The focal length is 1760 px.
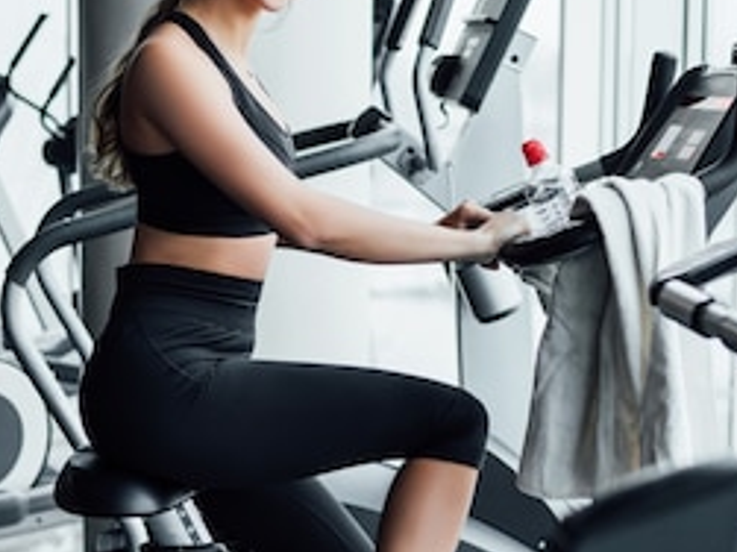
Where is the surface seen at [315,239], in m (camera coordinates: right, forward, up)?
(-0.06, 2.14, 0.04)

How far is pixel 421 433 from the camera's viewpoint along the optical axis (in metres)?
2.14

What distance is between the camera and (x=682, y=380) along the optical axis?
173cm

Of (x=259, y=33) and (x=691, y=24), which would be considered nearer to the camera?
(x=259, y=33)

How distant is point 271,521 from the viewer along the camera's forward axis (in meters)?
2.46

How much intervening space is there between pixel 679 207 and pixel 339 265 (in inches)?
64.1

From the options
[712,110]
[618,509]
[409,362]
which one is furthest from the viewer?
[409,362]

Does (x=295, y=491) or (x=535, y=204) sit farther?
(x=295, y=491)

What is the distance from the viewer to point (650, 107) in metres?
2.30

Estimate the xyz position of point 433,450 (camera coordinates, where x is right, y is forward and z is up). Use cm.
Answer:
(8, 215, -21)

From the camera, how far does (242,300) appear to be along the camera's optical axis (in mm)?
2306

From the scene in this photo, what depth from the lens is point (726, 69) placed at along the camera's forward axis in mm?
2144

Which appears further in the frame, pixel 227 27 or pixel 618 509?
pixel 227 27

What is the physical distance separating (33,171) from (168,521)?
541 cm

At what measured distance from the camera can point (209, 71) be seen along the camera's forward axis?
2226 millimetres

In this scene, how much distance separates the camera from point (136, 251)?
232 centimetres

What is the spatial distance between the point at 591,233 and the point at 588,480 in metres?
0.25

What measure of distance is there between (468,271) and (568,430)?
0.66 m

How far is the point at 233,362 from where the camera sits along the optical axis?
2.20 meters

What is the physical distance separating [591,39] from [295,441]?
2.93 m

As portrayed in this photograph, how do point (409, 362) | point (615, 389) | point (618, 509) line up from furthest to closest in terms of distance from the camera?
point (409, 362), point (615, 389), point (618, 509)

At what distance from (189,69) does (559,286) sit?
25.2 inches

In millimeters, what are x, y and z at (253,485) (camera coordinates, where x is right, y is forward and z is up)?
(-145, 2223, -266)
